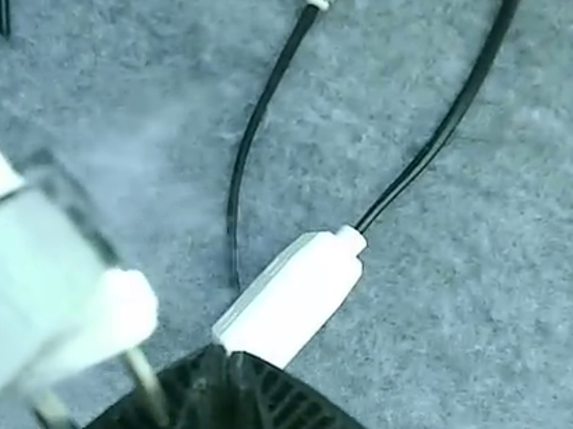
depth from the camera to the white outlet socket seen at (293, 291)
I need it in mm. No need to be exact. 185
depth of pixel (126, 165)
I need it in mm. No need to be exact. 216
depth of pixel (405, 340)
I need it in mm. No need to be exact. 219
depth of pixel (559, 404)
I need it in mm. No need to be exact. 220
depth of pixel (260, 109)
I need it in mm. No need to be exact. 214
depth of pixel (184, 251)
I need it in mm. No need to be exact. 216
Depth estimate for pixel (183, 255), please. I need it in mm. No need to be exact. 216
